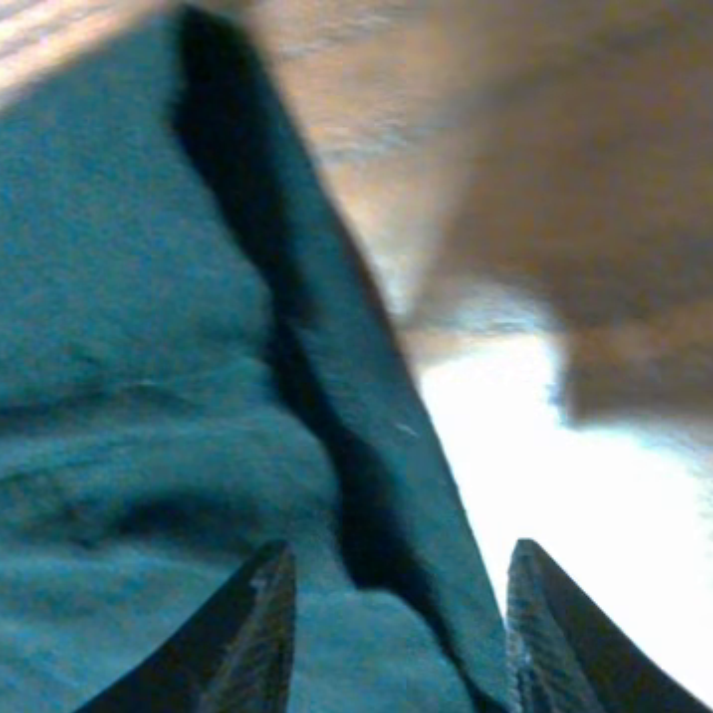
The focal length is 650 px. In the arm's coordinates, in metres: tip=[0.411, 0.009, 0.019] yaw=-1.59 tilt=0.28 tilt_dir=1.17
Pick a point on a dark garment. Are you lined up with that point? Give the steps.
Dark garment: at (94, 401)
Where the gripper would land: (443, 487)
Error right in the image ≈ -0.076 m
Error up in the image ≈ 0.010 m
Image right, in the arm's axes = (cos(yaw), sin(yaw)) = (cos(-1.59), sin(-1.59)) = (-0.019, -1.000)
Image up, in the arm's axes = (-sin(yaw), cos(yaw)) = (1.000, -0.019)
Move = error right × image right + error up × image up = -0.076 × (-0.019, -1.000) + 0.010 × (1.000, -0.019) = (0.011, 0.076) m
New position = tip + move = (0.411, 0.009) + (0.011, 0.076) = (0.422, 0.085) m
Length of the move = √(0.011² + 0.076²) = 0.077 m
Lined up (within 0.02 m)? 0.077 ≥ 0.02, so no
